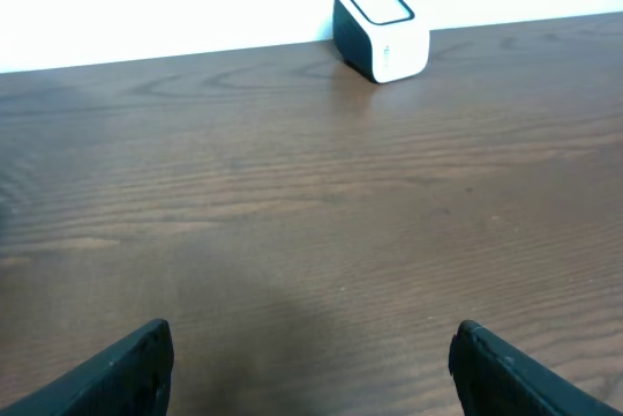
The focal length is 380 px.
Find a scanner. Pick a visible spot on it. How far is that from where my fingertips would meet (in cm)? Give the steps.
Where the fingertips would meet: at (305, 341), depth ≈ 9.5 cm
Scanner: at (382, 37), depth ≈ 43.0 cm
Ahead = object depth − fingertip depth = 43.0 − 9.5 = 33.5 cm
Right of the fingertips ≈ 8.5 cm
Down from the fingertips ≈ -23.1 cm
Distance = √(ahead² + right² + down²) = √(33.5² + 8.5² + (-23.1)²) = 41.6 cm
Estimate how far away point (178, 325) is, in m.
0.23
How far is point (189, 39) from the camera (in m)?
0.53
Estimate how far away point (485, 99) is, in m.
0.45
